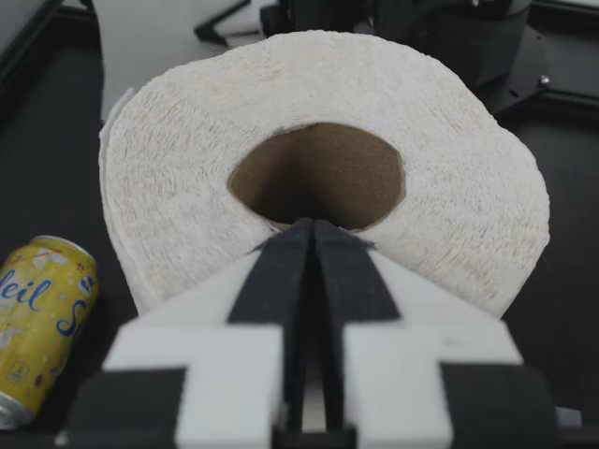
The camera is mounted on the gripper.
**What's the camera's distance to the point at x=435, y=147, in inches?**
5.3 inches

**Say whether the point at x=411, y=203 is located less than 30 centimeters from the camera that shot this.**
Yes

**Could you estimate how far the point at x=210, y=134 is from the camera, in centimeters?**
13.2 centimeters

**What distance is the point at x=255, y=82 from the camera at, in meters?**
0.139 meters

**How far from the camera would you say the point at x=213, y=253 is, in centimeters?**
11.9 centimeters

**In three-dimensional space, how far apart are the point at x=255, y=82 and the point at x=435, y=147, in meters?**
0.044 meters

